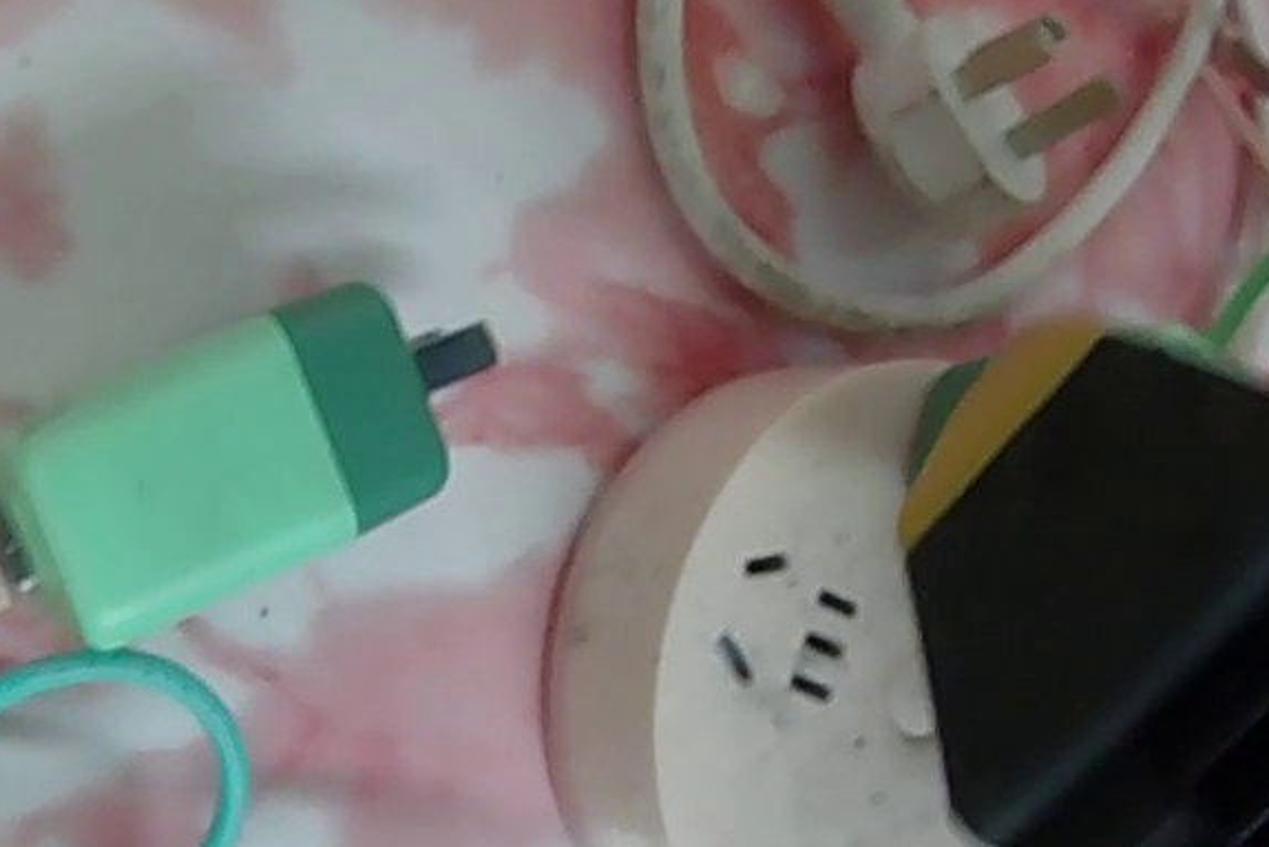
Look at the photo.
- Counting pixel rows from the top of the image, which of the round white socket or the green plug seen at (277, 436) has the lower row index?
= the green plug
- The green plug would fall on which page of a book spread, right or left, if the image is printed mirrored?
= right
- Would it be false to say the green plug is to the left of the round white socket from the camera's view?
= no
